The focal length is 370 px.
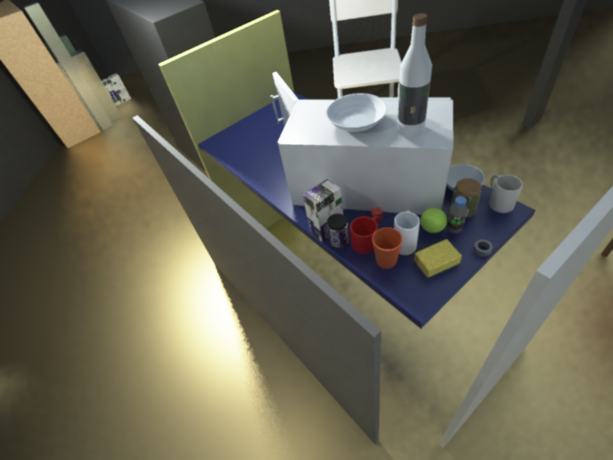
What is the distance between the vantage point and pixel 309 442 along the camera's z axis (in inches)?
57.54

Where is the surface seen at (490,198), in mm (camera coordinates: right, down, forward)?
(577, -100, 1166)

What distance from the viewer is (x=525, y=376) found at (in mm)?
1507

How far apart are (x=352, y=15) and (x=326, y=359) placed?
2.156 metres

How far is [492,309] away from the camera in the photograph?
5.619 feet

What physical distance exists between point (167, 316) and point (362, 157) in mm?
1398

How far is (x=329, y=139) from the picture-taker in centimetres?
108.7

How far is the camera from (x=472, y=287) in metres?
1.797

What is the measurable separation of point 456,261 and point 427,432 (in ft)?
2.604

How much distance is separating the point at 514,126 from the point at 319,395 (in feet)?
7.170

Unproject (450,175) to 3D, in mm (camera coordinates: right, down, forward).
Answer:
(488, -184, 1266)

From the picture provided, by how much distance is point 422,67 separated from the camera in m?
0.895

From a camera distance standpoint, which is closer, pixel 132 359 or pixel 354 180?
pixel 354 180

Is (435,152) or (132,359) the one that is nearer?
(435,152)

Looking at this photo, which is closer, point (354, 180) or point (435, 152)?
point (435, 152)

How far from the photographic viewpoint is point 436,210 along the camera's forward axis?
1107 mm

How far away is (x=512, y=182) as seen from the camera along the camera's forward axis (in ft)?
3.735
